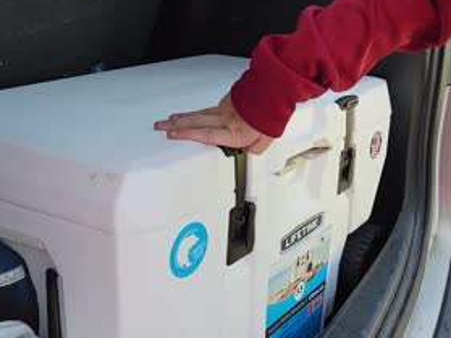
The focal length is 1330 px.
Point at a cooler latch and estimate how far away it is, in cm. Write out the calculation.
Position in the image: (240, 212)
Edge pixels: (240, 151), (240, 259)
Apparent span = 259 − 151 = 108 px
Actual span ≈ 14.0 cm
Distance = focal length × actual span / apparent span = 1330 × 14.0 / 108 = 172.4 cm
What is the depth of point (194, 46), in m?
2.314
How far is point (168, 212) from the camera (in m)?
1.559
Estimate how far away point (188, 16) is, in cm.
229.1
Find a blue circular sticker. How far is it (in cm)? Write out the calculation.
Position in the image: (188, 249)
Edge pixels: (178, 277), (201, 223)
Apparent span = √((201 − 178)² + (277 − 223)²) = 59 px
Actual span ≈ 7.0 cm
Distance = focal length × actual span / apparent span = 1330 × 7.0 / 59 = 157.8 cm
